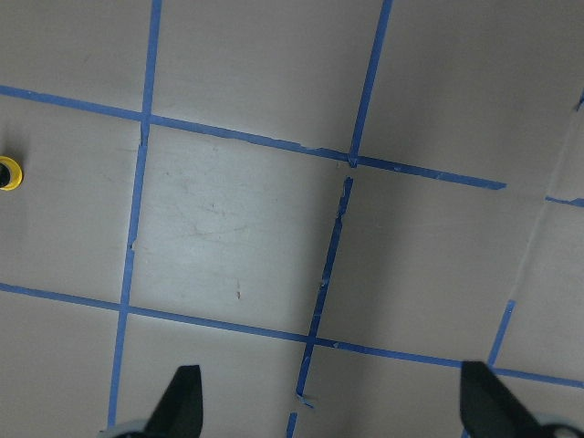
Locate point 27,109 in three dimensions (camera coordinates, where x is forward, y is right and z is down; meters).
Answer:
(0.476, -0.301, -0.125)

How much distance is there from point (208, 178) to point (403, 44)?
0.267 metres

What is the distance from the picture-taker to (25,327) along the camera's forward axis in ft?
1.777

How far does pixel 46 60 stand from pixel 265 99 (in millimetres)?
243

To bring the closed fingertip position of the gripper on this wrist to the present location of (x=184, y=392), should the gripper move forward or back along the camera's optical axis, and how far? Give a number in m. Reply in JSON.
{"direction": "back", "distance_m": 0.034}

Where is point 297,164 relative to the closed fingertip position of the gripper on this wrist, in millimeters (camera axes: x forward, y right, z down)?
(336, -9, -123)

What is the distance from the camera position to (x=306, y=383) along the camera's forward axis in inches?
22.40

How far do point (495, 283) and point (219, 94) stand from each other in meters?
0.410

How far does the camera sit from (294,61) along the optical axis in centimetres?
46.8

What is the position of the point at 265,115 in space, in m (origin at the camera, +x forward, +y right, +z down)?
(0.482, -0.033, -0.120)

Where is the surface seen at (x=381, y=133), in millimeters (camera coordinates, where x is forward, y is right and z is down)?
(489, 101, -101)

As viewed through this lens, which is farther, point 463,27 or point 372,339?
point 372,339

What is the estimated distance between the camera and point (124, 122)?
0.481 metres

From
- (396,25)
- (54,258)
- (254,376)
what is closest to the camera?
(396,25)

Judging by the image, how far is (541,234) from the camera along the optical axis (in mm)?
523

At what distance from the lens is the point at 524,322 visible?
1.813 ft

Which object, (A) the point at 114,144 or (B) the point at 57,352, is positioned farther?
(B) the point at 57,352

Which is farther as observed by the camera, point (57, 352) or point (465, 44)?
point (57, 352)

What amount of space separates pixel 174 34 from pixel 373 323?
1.372 ft

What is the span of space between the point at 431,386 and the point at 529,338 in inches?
5.67

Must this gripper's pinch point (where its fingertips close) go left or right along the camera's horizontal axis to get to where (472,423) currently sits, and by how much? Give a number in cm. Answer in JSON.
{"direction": "right", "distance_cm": 4.5}

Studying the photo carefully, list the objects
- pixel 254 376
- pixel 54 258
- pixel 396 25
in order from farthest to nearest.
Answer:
pixel 254 376 → pixel 54 258 → pixel 396 25

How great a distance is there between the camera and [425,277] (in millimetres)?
535

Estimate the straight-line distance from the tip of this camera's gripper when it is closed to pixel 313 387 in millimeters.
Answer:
444

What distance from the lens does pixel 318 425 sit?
0.586 m

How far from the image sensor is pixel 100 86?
1.546 ft

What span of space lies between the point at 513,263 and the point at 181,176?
423mm
